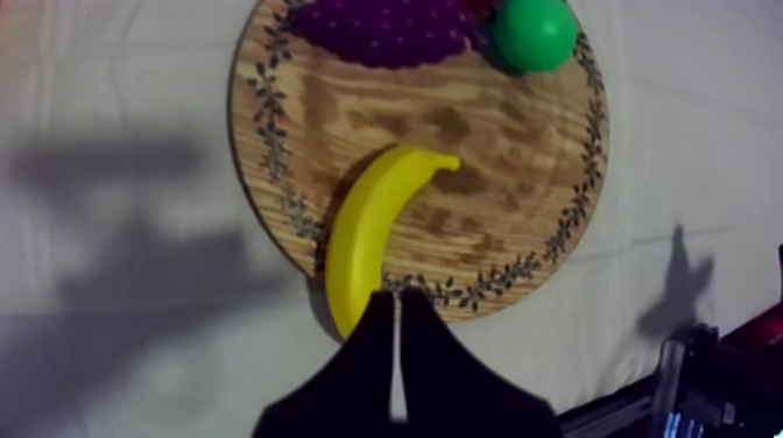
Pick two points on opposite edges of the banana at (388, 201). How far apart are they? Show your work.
True size ≈ 12.1 cm
Edge pixels: (327, 296), (424, 148)
Size in pixels = √((424 - 327)² + (296 - 148)²) = 177 px
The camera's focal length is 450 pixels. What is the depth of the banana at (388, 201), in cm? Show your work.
Distance from the camera = focal length × true size / size in pixels = 450 × 12.1 / 177 = 30.8 cm
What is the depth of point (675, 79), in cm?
45.8
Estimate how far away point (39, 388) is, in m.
0.239
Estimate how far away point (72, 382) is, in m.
0.250
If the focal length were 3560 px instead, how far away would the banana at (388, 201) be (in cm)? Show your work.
Distance from the camera = focal length × true size / size in pixels = 3560 × 12.1 / 177 = 243.4 cm
